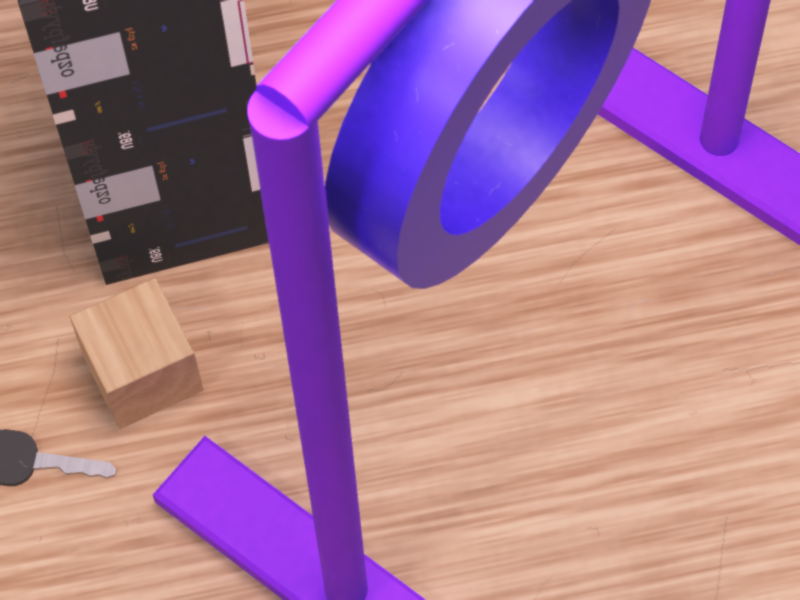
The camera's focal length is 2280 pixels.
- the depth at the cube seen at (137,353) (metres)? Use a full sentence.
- The picture puts the cube seen at (137,353) at a depth of 0.840 m.
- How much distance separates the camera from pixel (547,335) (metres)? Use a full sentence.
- The distance between the camera and pixel (547,335) comes out to 0.879 m.
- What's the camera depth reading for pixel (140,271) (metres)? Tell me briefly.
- The range from the camera to pixel (140,271) is 0.889 m.
